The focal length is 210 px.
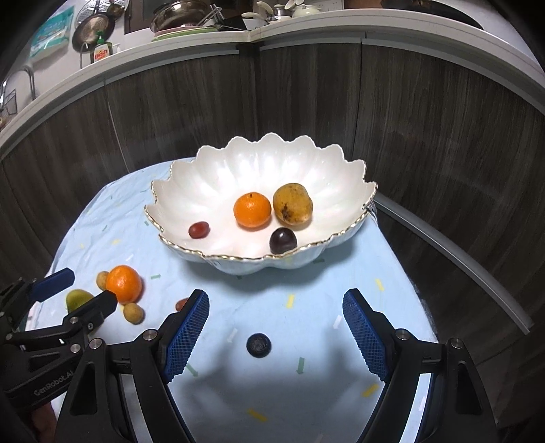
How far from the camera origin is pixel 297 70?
0.396 m

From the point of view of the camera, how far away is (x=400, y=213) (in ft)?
1.257

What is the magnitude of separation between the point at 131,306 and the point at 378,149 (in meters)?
0.468

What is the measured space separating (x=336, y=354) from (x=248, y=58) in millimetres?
736

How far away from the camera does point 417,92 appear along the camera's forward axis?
22.8 centimetres

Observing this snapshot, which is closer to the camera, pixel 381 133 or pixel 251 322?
pixel 251 322

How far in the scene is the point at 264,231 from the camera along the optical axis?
0.843 ft

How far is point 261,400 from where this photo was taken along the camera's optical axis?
12.7 cm

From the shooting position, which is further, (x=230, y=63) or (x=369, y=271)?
(x=230, y=63)

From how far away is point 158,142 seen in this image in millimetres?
486

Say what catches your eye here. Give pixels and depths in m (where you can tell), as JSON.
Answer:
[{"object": "red grape", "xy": [198, 229], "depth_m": 0.240}, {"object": "counter", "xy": [191, 37]}, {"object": "mandarin", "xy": [253, 210], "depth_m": 0.243}, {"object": "dark grape", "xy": [282, 240], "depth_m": 0.217}, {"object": "blueberry", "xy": [258, 344], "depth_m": 0.156}, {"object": "yellow-brown fruit", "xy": [292, 203], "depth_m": 0.237}]

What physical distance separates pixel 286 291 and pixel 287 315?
26 millimetres

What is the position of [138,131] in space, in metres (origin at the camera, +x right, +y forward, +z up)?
(-0.371, 0.429, 0.278)

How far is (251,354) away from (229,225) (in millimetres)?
165

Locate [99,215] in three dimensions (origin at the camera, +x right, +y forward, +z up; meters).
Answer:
(-0.353, 0.309, 0.038)

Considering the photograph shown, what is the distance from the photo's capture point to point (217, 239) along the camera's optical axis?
0.249 meters

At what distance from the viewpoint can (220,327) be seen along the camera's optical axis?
177 mm

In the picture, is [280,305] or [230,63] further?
[230,63]
